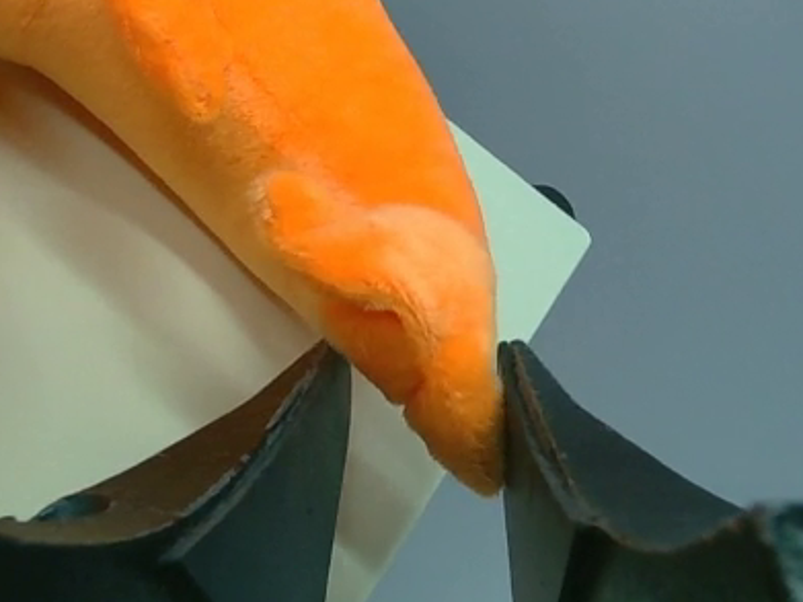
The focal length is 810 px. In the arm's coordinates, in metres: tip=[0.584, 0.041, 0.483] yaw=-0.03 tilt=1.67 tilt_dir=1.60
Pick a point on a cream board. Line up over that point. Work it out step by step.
Cream board: pixel (58, 325)
Where the gripper would land: (426, 354)
Offset right in the image ≈ -0.061 m
Offset up in the image ≈ 0.002 m
Image right, in the arm's axes = (cos(yaw), sin(yaw)) = (cos(-0.03), sin(-0.03)) = (1.000, -0.030)
Image up, in the arm's axes = (-sin(yaw), cos(yaw)) = (0.030, 1.000)
Move = offset right × image right + offset up × image up = -0.061 × (1.000, -0.030) + 0.002 × (0.030, 1.000) = (-0.061, 0.004) m
New position = tip + move = (0.584, 0.041) + (-0.061, 0.004) = (0.523, 0.045) m
Distance to move = √((-0.061)² + 0.004²) = 0.061 m
Lined up before the move (within 0.02 m)? 0.061 ≥ 0.02, so no
